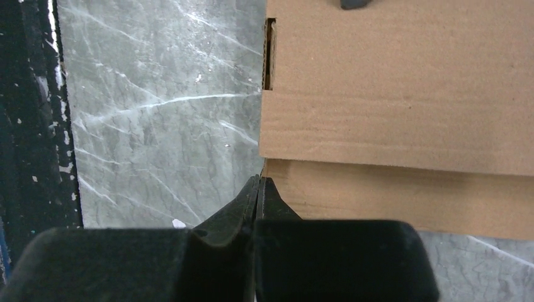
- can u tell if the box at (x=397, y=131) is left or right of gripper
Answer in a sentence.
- In the photo, the box at (x=397, y=131) is found to the right of the gripper.
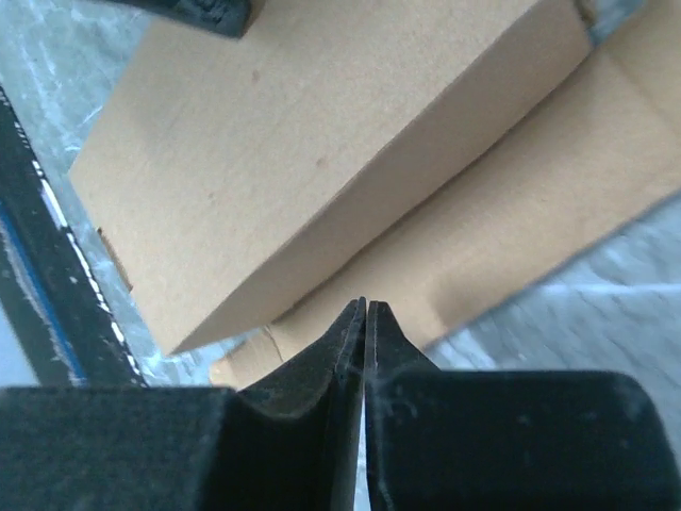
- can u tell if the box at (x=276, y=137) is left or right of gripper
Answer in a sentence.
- In the photo, the box at (x=276, y=137) is found to the left of the gripper.
